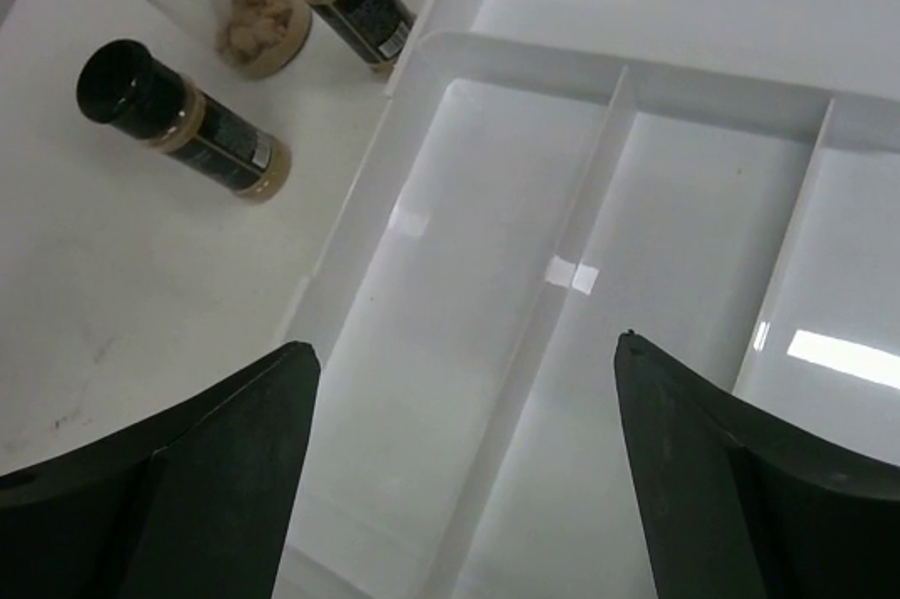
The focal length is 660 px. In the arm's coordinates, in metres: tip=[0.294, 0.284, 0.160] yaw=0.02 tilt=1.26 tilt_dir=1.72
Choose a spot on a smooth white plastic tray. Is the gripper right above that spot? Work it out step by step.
Smooth white plastic tray: pixel (593, 203)
Where the gripper would land: (600, 424)
Offset right in the image ≈ 0.007 m
Offset up in the image ≈ 0.093 m
Image right, in the arm's axes = (cos(yaw), sin(yaw)) = (cos(0.02), sin(0.02)) = (1.000, 0.020)
Image up, in the arm's axes = (-sin(yaw), cos(yaw)) = (-0.020, 1.000)
Move = offset right × image right + offset up × image up = 0.007 × (1.000, 0.020) + 0.093 × (-0.020, 1.000) = (0.005, 0.093) m
Target = tip + move = (0.294, 0.284) + (0.005, 0.093) = (0.299, 0.377) m
Length of the move = √(0.005² + 0.093²) = 0.093 m
Lined up (within 0.02 m)? 0.093 ≥ 0.02, so no
